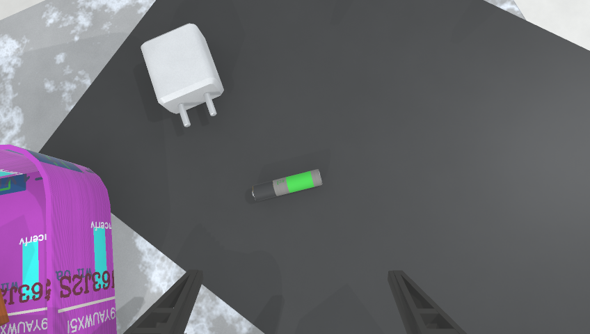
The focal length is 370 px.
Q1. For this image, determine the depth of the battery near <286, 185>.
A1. About 0.232 meters.

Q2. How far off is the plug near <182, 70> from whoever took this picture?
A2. About 0.240 meters.

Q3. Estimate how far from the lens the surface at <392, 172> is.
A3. About 0.236 meters.

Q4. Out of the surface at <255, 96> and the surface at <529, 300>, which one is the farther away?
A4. The surface at <255, 96>.

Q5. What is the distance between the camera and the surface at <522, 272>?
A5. About 0.216 meters.

